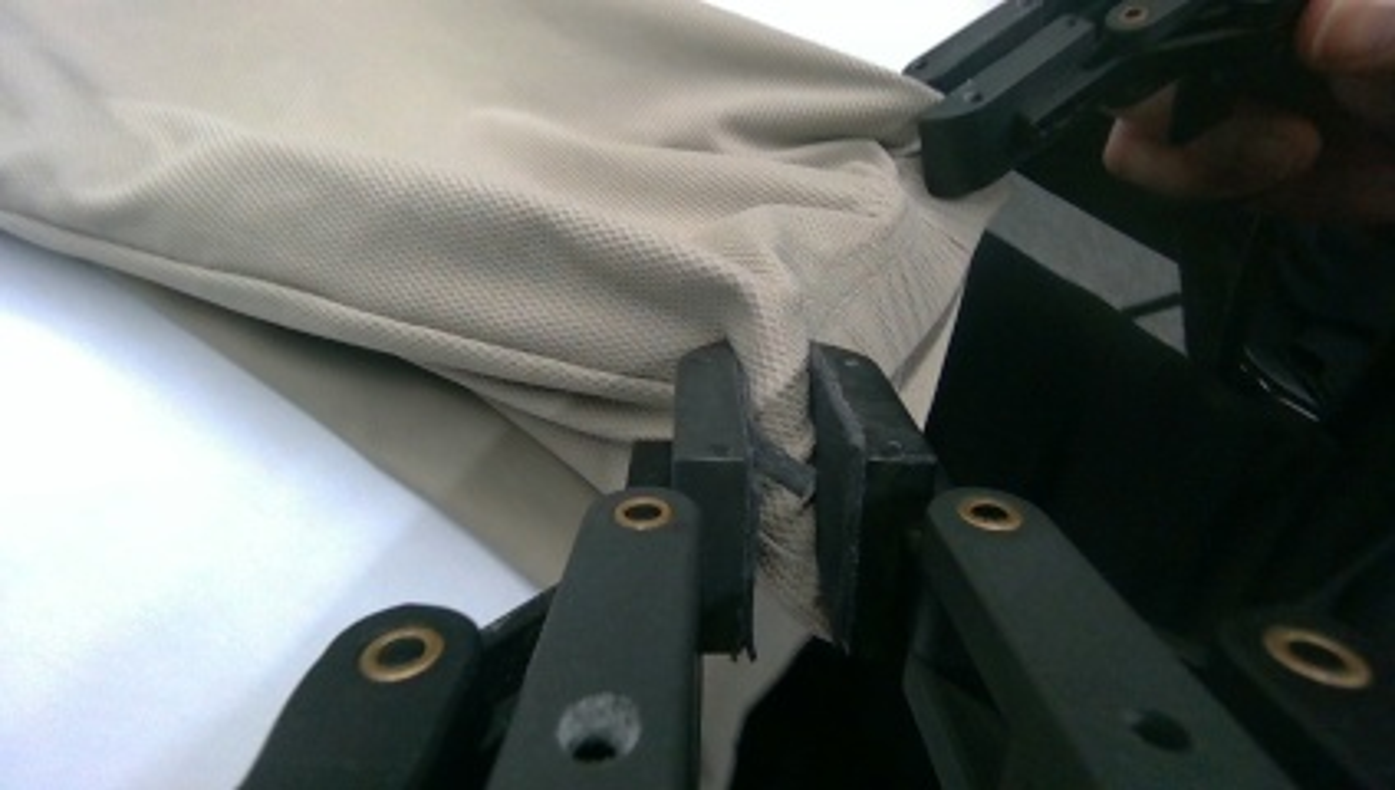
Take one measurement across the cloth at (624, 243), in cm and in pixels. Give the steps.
Physical size ≈ 19.0 cm
Edges: (44, 243), (972, 243)
Size in the image = 972 - 44 = 928 px
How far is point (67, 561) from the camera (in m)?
0.12
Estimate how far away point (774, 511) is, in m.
0.10
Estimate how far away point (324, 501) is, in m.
0.14
